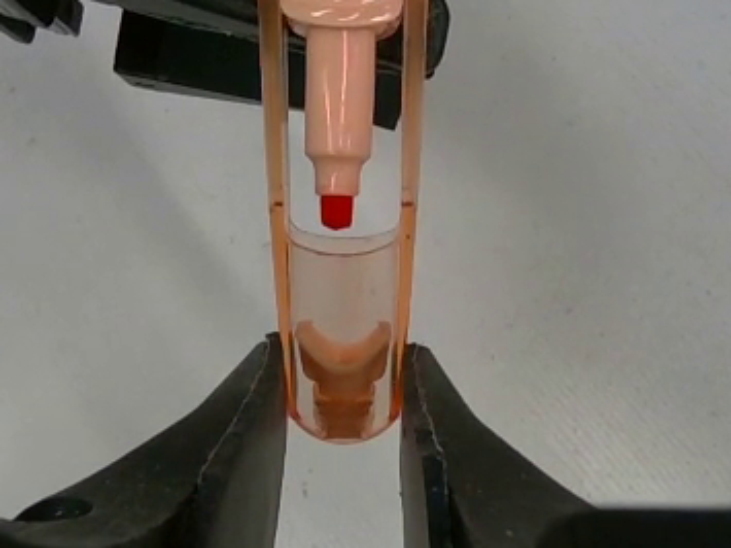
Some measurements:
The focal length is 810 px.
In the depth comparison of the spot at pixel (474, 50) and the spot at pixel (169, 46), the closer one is the spot at pixel (169, 46).
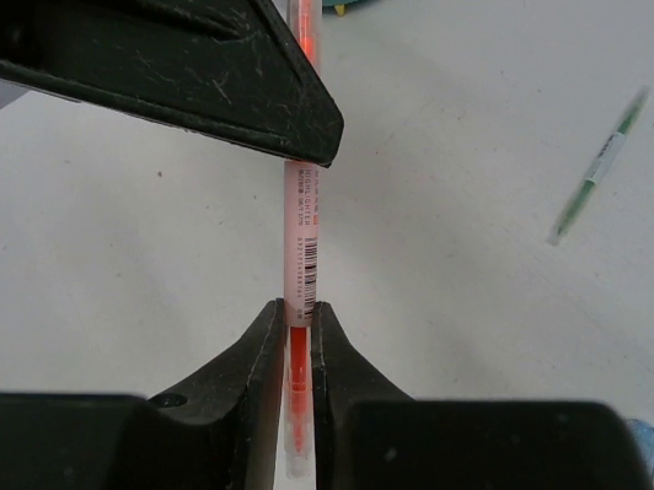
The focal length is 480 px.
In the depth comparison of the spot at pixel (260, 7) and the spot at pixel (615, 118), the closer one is the spot at pixel (260, 7).
